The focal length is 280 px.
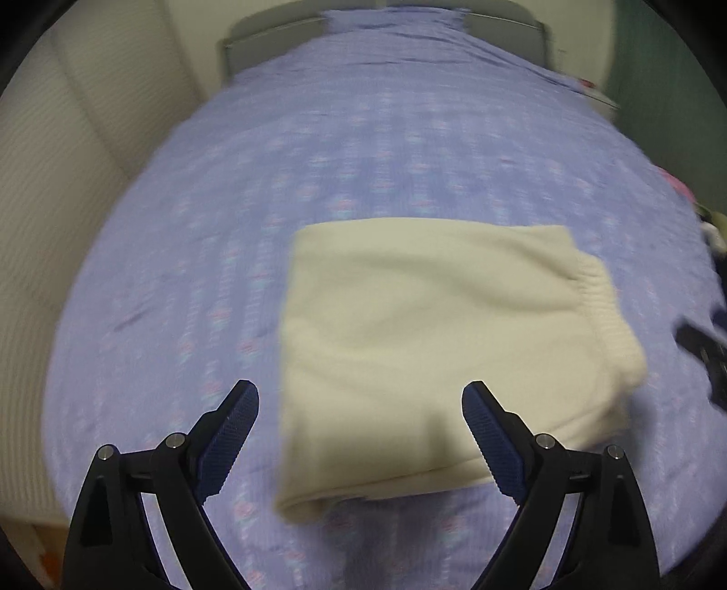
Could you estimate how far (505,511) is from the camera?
0.562ft

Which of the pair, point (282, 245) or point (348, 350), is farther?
point (282, 245)

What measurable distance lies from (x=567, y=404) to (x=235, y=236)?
1.439 ft

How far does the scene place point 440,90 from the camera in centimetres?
49.9

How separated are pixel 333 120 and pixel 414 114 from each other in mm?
159

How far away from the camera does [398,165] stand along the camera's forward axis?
14.36 inches

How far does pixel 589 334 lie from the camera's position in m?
0.22

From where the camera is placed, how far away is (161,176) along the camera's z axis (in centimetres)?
52.4

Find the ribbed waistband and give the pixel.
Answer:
[609,313]

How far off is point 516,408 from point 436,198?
260mm

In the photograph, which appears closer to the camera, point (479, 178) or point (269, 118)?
point (479, 178)

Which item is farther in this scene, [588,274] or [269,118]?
[269,118]

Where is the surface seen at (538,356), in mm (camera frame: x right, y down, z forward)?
(168, 45, 223)

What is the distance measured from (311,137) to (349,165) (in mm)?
139

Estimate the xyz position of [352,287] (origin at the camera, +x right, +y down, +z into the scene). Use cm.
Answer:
(-0.7, -2.1, 25.7)

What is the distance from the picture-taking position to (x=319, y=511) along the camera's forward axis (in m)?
0.19

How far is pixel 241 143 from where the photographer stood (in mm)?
483

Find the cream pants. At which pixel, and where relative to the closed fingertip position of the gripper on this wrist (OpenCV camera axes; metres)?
(432,345), offset (0.062, -0.004, 0.103)

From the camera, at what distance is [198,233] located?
37.0 centimetres
